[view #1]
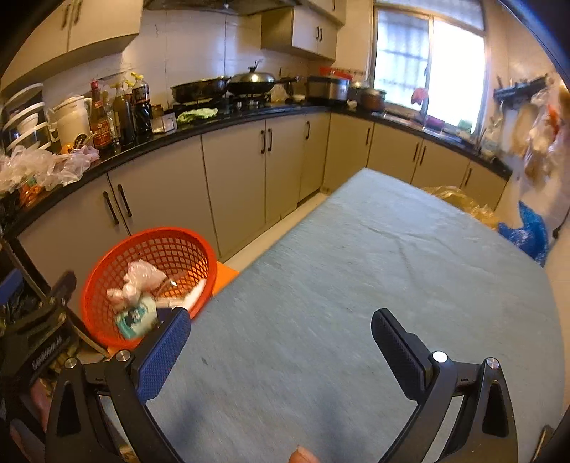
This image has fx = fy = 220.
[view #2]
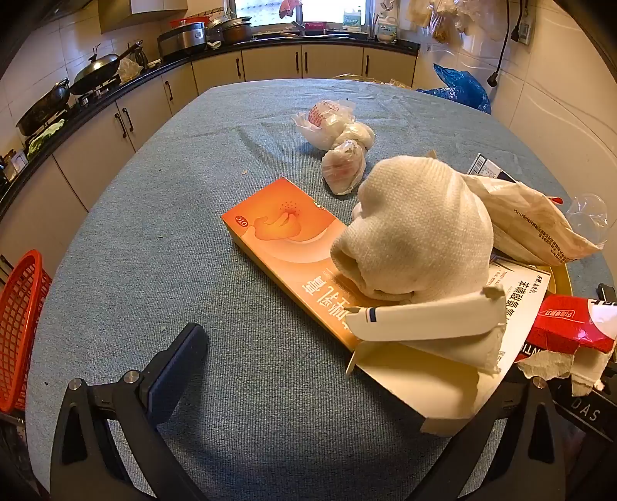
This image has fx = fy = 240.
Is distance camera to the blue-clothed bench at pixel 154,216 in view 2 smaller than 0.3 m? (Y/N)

Y

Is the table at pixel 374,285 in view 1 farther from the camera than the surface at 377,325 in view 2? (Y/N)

Y

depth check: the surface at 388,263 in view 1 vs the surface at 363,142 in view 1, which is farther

surface at 363,142 in view 1

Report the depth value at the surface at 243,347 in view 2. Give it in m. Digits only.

0.107

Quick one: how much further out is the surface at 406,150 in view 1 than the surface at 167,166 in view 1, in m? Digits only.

0.556

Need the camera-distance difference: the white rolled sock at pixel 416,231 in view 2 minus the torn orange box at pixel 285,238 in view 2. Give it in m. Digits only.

-0.049

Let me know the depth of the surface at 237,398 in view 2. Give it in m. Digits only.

0.092

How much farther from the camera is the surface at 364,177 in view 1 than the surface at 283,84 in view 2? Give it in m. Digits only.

0.120

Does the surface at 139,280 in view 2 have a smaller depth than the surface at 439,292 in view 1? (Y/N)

Y

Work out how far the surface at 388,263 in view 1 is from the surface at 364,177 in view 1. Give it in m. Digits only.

0.292

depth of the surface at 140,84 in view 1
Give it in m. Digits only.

0.546

